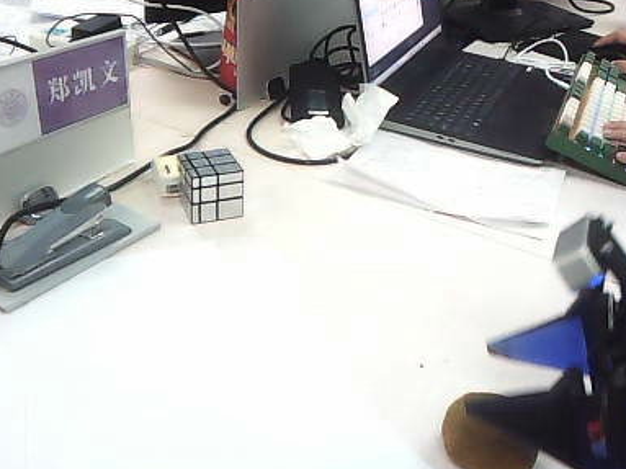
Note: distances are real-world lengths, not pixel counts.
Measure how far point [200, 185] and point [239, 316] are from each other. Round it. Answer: The distance separating point [200, 185] and point [239, 316] is roughly 17 centimeters.
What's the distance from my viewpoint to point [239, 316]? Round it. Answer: Seen from the camera, point [239, 316] lies at a depth of 69 centimeters.
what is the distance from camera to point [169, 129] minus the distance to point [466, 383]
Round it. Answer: With point [466, 383] set to zero depth, point [169, 129] sits at 37 centimeters.
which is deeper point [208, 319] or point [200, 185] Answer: Between point [208, 319] and point [200, 185], the more distant from the lens is point [200, 185].
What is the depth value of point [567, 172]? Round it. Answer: Seen from the camera, point [567, 172] lies at a depth of 97 centimeters.
